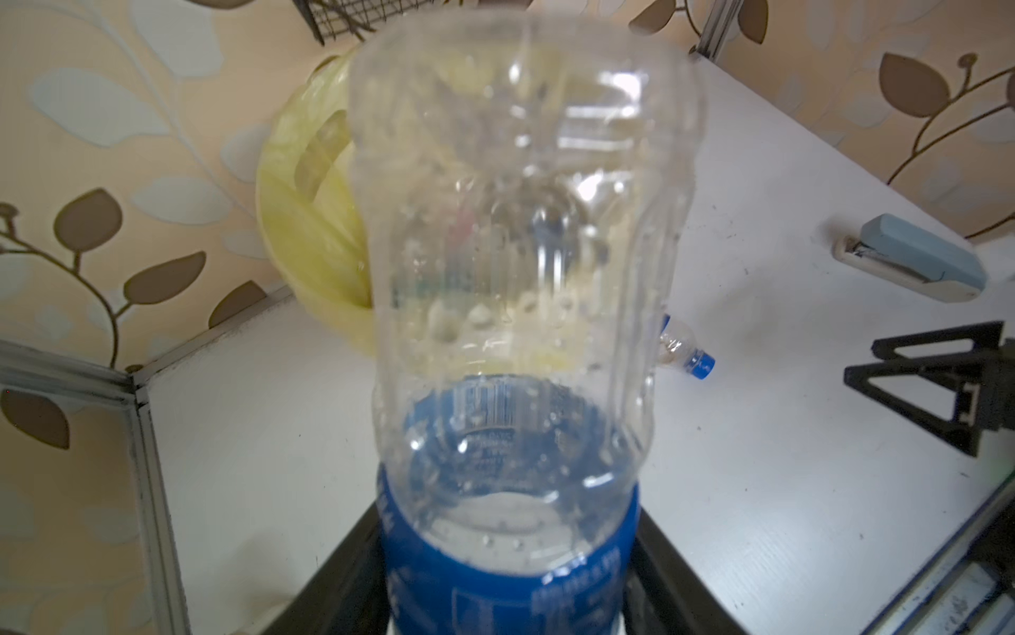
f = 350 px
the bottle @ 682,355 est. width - 4.5cm
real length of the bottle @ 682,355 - 6.8cm
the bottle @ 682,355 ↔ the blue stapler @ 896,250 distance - 31.3cm
